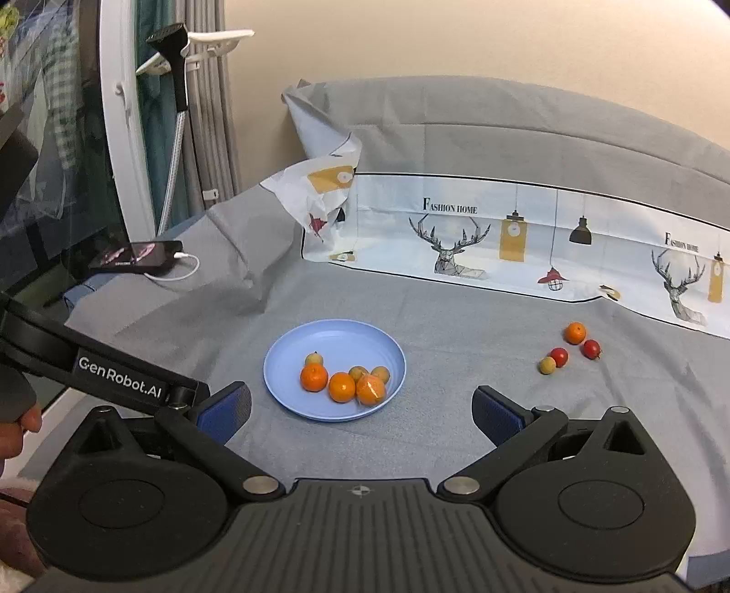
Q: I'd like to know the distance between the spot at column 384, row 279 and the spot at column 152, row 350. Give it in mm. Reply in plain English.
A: Estimated: 463 millimetres.
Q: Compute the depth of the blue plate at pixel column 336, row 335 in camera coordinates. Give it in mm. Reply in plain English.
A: That's 533 millimetres.
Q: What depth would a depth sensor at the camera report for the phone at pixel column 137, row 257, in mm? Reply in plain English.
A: Depth: 424 millimetres.
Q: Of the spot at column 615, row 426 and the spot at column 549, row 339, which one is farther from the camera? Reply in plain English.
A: That would be the spot at column 549, row 339.
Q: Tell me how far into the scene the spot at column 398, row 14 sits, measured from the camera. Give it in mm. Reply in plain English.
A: It's roughly 677 millimetres from the lens.
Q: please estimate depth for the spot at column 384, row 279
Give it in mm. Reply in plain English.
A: 698 millimetres.
